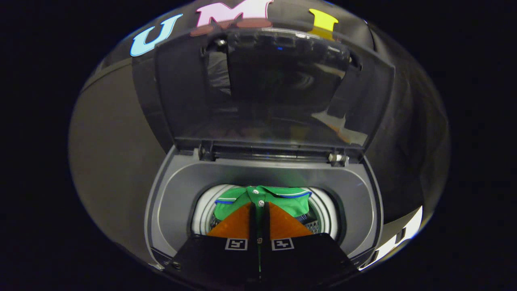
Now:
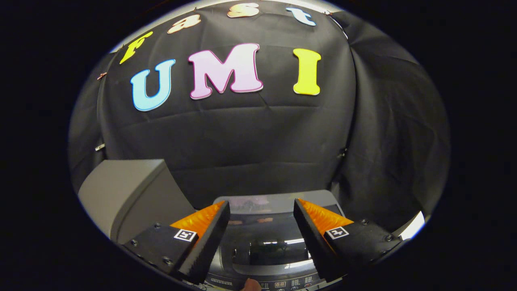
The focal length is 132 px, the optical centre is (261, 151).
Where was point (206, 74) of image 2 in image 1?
[211, 17]
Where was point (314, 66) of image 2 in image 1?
[330, 23]
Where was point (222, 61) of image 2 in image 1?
[231, 7]
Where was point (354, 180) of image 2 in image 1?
hidden
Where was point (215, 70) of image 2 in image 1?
[222, 13]
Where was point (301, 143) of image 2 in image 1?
hidden
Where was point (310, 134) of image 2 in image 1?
hidden
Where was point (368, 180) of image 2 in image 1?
[373, 149]
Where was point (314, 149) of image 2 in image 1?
hidden
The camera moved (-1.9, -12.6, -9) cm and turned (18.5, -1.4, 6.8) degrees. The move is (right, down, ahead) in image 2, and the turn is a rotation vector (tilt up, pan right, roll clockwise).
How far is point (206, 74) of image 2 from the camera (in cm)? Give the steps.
Match in image 1: (211, 17)
Lens distortion: too large to triangulate
Estimated depth ≈ 47.6 cm
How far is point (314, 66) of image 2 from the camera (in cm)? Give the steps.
Match in image 1: (330, 23)
Lens distortion: too large to triangulate
Estimated depth ≈ 48.9 cm
